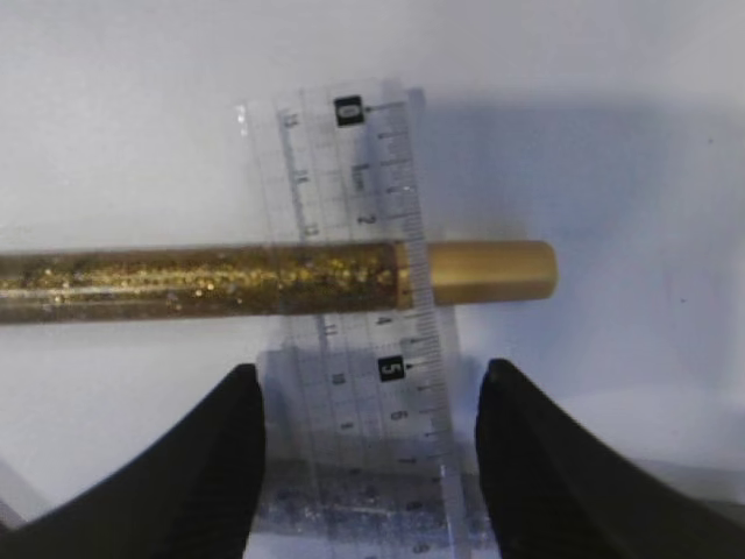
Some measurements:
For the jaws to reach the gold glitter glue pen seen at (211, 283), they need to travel 1.2 inches to the left, 0.9 inches up and 0.1 inches forward.
